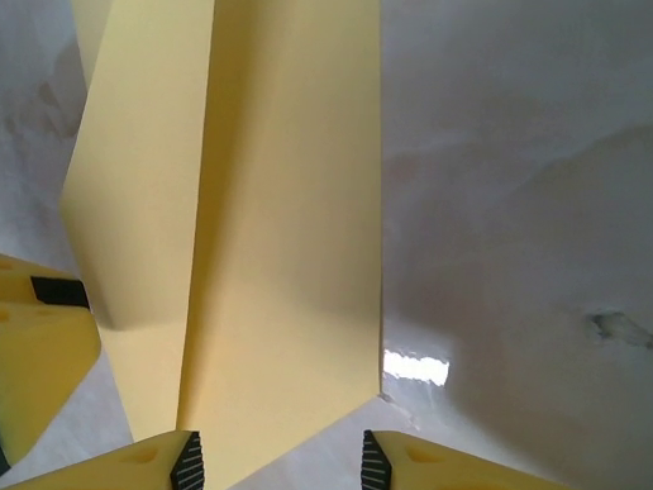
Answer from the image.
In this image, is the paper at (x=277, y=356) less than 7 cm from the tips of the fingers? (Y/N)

Y

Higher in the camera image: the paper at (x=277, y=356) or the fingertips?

the paper at (x=277, y=356)

